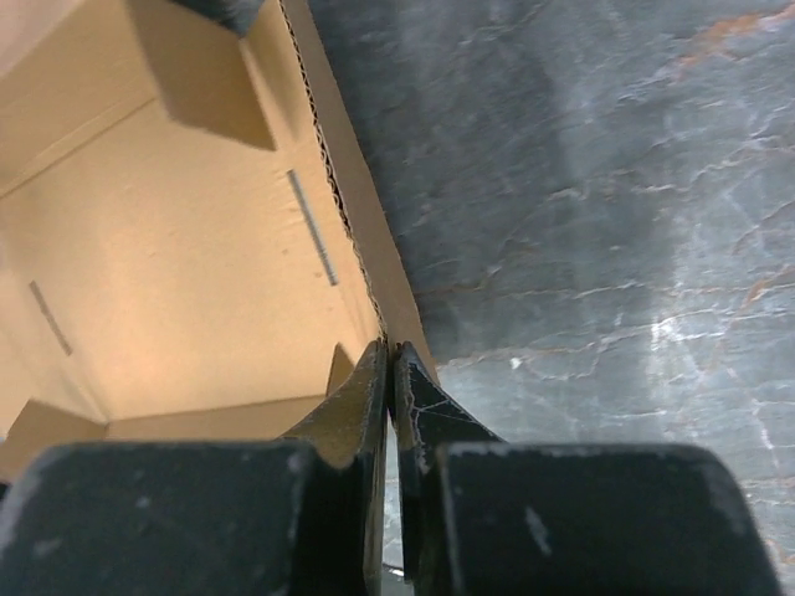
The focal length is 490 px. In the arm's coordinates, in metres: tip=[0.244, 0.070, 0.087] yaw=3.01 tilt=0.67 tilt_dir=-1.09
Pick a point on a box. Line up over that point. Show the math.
Box: pixel (196, 247)
Spot straight below the gripper: (465, 281)
Gap right in the image ≈ -0.155 m
Gap up in the image ≈ 0.000 m
Image right, in the arm's axes = (cos(yaw), sin(yaw)) = (cos(3.01), sin(3.01)) = (-0.991, 0.131)
Image up, in the arm's axes = (-sin(yaw), cos(yaw)) = (-0.131, -0.991)
Move = gap right × image right + gap up × image up = -0.155 × (-0.991, 0.131) + 0.000 × (-0.131, -0.991) = (0.154, -0.020) m
Target = tip + move = (0.244, 0.070) + (0.154, -0.020) = (0.398, 0.050) m
Distance to move = √(0.154² + (-0.020)²) = 0.155 m
Lined up to begin with (within 0.02 m)? 0.155 ≥ 0.02, so no
